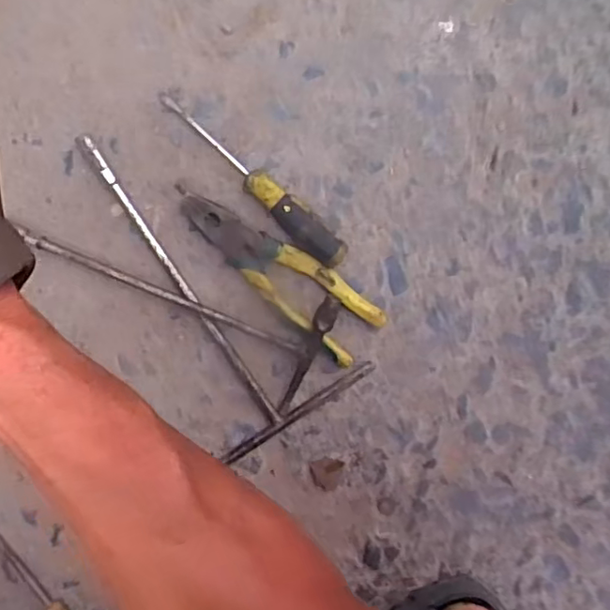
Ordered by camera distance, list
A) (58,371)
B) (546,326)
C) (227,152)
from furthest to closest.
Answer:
(546,326)
(227,152)
(58,371)

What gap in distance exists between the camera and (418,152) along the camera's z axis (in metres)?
0.512

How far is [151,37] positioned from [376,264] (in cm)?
26.0

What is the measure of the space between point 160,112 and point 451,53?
0.817ft

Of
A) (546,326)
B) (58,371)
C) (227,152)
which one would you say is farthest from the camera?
(546,326)

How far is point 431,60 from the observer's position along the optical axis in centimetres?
50.9

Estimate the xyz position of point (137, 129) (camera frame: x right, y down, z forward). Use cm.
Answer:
(-13.6, -14.3, 48.9)

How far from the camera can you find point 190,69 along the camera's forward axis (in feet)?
1.604

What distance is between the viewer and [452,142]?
511mm

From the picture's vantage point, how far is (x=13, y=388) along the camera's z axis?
223 millimetres

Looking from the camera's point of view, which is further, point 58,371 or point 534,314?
point 534,314

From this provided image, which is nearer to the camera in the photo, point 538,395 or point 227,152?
point 227,152

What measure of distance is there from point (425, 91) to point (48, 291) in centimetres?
35.4

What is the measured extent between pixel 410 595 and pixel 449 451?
13.9cm

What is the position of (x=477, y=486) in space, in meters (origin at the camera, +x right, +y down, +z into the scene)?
(0.157, 0.165, 0.549)

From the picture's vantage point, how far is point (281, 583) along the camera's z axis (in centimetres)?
25.2

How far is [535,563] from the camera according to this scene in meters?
0.567

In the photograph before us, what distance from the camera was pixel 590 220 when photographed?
0.534 meters

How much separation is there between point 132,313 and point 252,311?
0.329ft

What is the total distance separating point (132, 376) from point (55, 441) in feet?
0.920

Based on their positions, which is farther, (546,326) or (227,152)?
(546,326)

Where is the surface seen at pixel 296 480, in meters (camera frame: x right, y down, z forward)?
(-0.008, 0.156, 0.537)

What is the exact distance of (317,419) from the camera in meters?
0.526
